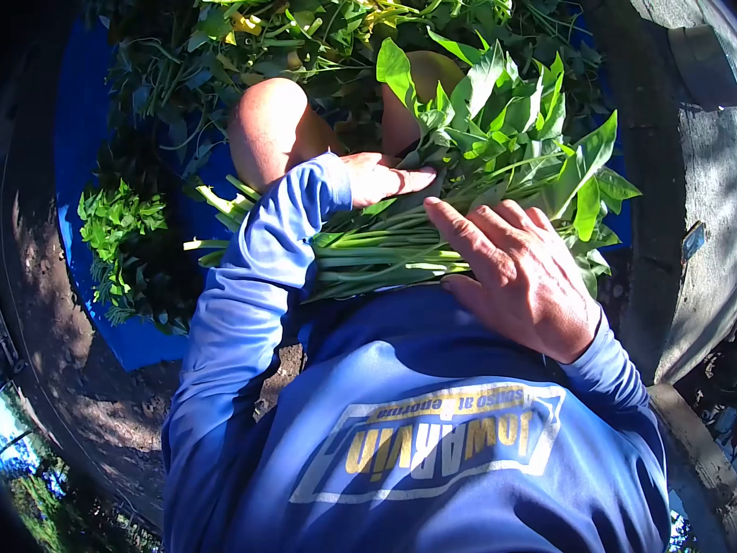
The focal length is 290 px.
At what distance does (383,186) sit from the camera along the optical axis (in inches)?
10.52

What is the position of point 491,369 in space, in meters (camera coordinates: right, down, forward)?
(0.111, 0.085, 0.230)

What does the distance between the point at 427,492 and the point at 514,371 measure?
0.14 meters

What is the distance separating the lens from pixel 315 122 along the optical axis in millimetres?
320

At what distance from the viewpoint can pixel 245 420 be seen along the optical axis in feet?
0.74

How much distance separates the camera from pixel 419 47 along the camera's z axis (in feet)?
1.47

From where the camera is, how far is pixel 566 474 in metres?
0.12

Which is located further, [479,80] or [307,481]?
[479,80]

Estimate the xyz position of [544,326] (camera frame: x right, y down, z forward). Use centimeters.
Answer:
(13.6, 3.8, 18.7)

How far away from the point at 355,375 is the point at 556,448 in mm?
170

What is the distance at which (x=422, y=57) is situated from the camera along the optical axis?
0.29 meters

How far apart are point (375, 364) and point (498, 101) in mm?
310

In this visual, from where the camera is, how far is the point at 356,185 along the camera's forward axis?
257 millimetres

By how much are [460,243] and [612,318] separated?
981mm

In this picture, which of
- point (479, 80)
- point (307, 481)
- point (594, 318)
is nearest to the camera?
point (307, 481)

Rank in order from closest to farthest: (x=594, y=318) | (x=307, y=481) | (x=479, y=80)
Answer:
(x=307, y=481)
(x=594, y=318)
(x=479, y=80)

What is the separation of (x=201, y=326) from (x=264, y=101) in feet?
0.82

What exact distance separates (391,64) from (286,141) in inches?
5.91

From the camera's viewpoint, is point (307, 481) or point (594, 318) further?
point (594, 318)

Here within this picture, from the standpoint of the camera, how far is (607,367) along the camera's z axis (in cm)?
18.7

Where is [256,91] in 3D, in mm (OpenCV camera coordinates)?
(-135, -214, 261)

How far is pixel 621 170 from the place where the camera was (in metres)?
0.55
